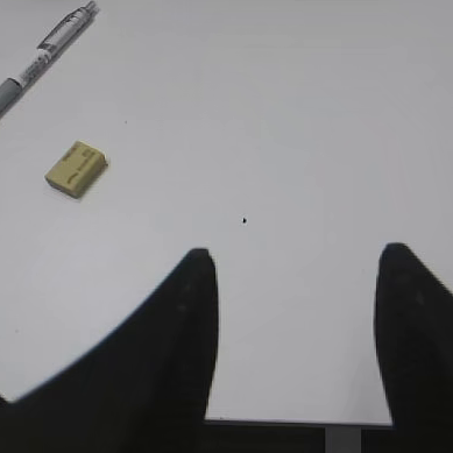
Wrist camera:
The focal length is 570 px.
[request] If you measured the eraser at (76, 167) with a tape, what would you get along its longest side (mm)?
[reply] The actual length of the eraser at (76, 167) is close to 33 millimetres.
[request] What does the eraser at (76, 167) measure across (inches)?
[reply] The width of the eraser at (76, 167) is 1 inch.
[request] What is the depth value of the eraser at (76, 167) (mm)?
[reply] The eraser at (76, 167) sits 353 millimetres from the camera.
